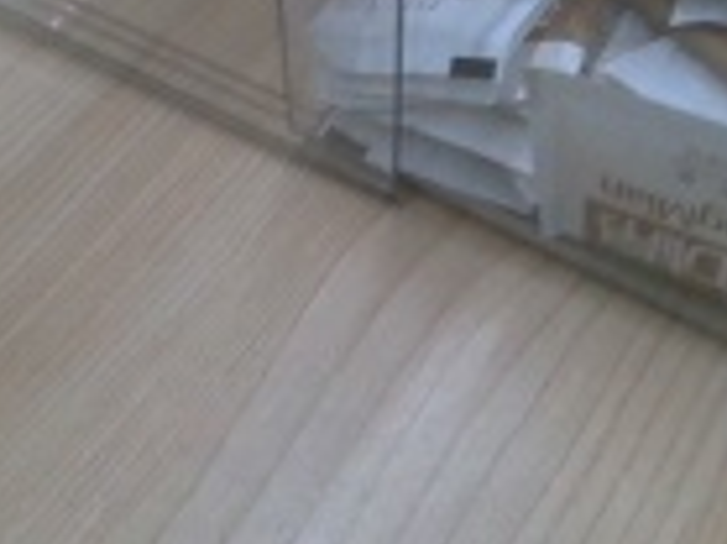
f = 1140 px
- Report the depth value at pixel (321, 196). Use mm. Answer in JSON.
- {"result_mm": 255}
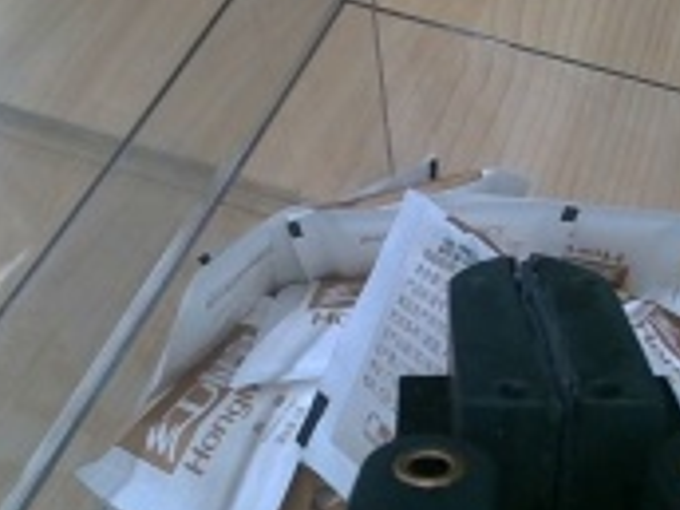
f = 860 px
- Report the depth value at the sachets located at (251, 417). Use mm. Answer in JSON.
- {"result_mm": 194}
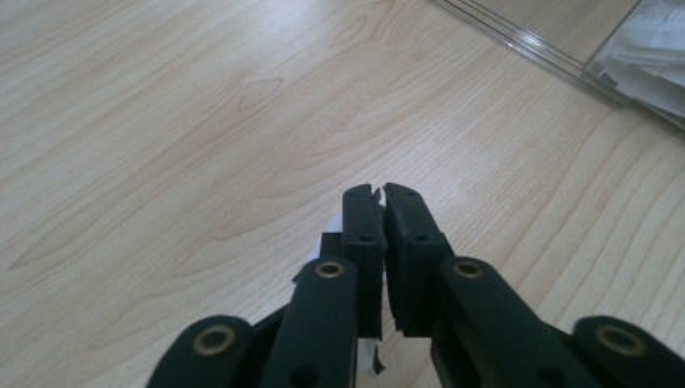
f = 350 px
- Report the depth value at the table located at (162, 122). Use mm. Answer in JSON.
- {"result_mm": 190}
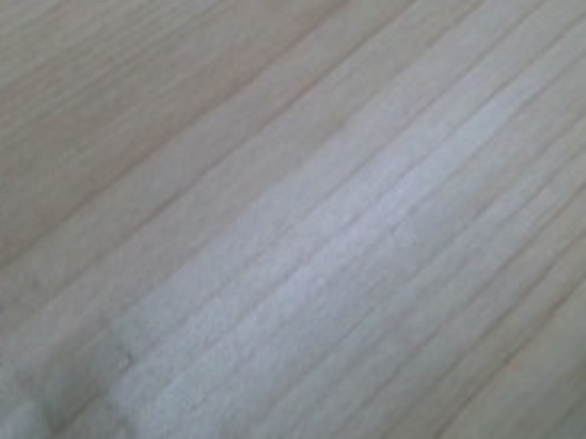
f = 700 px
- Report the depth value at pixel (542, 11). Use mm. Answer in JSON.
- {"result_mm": 161}
